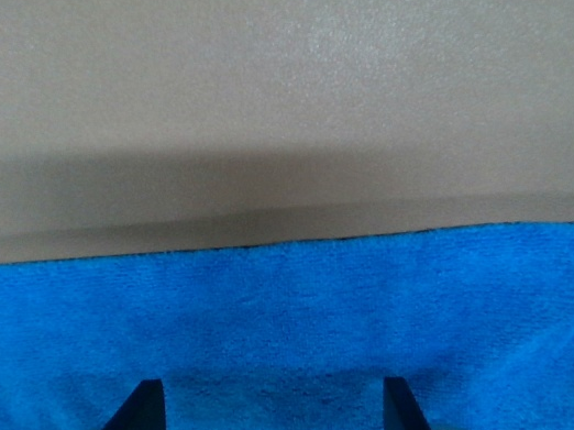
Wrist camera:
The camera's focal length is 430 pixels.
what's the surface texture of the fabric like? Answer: It looks soft and fuzzy, with a short pile and faint fine ribbing.
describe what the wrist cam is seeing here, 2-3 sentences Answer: A bright blue, towel-like cloth fills the lower part of the view, with its edge running across the frame. Above it is a plain beige-grey surface with soft shadows and a faint sheen. Two dark tips, probably the gripper's fingers, poke in at the bottom edge.
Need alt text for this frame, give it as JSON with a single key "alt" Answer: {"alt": "Close-up of a blue fuzzy cloth against a plain beige-grey surface, with two dark gripper tips at the bottom edge"}
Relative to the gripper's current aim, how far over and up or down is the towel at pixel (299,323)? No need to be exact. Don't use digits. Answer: right one centimetre and up three centimetres
